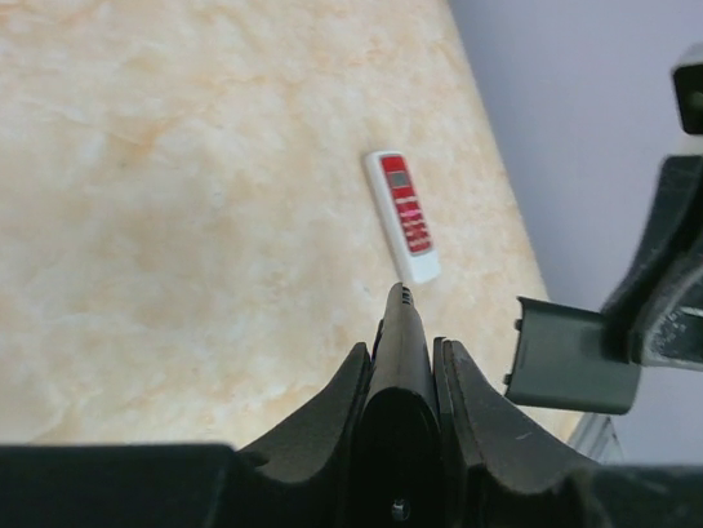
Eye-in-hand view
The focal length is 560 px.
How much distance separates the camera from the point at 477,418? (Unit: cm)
About 9.0 cm
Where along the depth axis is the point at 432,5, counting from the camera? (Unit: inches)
About 29.0 in
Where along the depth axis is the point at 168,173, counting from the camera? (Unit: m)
About 0.384 m
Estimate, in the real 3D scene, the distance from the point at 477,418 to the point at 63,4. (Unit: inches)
About 15.0 in
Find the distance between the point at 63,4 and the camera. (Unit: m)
About 0.361 m
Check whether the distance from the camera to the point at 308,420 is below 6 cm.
No
